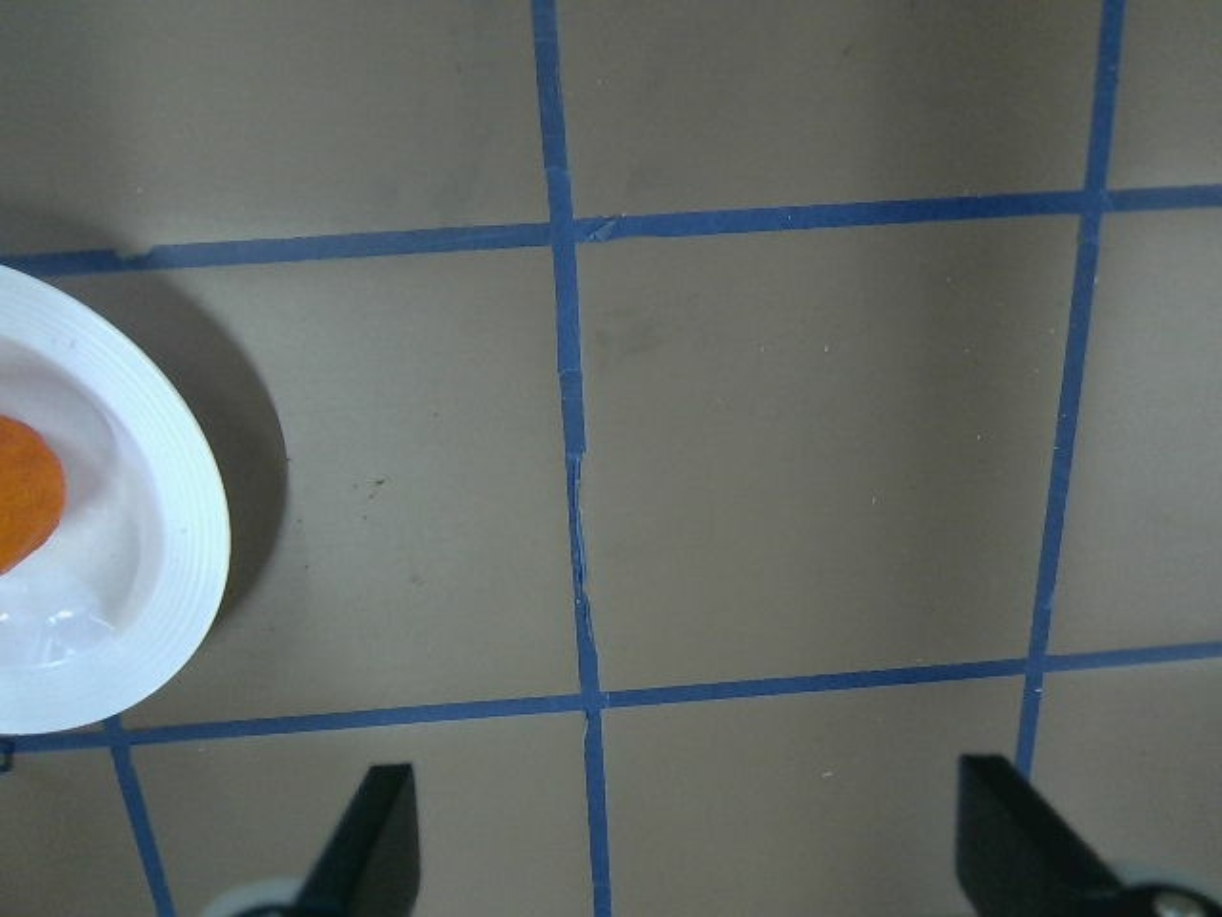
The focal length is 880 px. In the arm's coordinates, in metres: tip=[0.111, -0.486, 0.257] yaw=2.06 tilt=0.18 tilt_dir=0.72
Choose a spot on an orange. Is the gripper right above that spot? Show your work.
Orange: pixel (31, 472)
Going straight down, the gripper lands at: (617, 430)
Offset right in the image ≈ -0.252 m
Offset up in the image ≈ -0.003 m
Image right, in the arm's axes = (cos(yaw), sin(yaw)) = (cos(2.06), sin(2.06)) = (-0.470, 0.883)
Image up, in the arm's axes = (-sin(yaw), cos(yaw)) = (-0.883, -0.470)
Move = offset right × image right + offset up × image up = -0.252 × (-0.470, 0.883) + (-0.003) × (-0.883, -0.470) = (0.121, -0.221) m
New position = tip + move = (0.111, -0.486) + (0.121, -0.221) = (0.232, -0.707) m
Length of the move = √(0.121² + (-0.221)²) = 0.252 m
Lined up (within 0.02 m)? 0.252 ≥ 0.02, so no
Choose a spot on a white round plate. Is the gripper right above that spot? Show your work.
White round plate: pixel (107, 610)
Going straight down, the gripper lands at: (617, 430)
Offset right in the image ≈ -0.241 m
Offset up in the image ≈ -0.077 m
Image right, in the arm's axes = (cos(yaw), sin(yaw)) = (cos(2.06), sin(2.06)) = (-0.470, 0.883)
Image up, in the arm's axes = (-sin(yaw), cos(yaw)) = (-0.883, -0.470)
Move = offset right × image right + offset up × image up = -0.241 × (-0.470, 0.883) + (-0.077) × (-0.883, -0.470) = (0.181, -0.177) m
New position = tip + move = (0.111, -0.486) + (0.181, -0.177) = (0.292, -0.663) m
Length of the move = √(0.181² + (-0.177)²) = 0.253 m
Lined up (within 0.02 m)? 0.253 ≥ 0.02, so no
